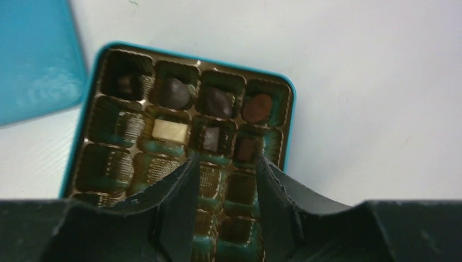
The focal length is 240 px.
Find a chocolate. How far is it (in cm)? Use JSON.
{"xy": [257, 107], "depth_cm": 22.3}
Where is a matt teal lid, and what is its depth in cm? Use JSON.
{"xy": [42, 65], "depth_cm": 24.9}
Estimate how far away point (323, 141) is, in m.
0.269
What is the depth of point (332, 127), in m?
0.272
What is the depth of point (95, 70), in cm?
20.7
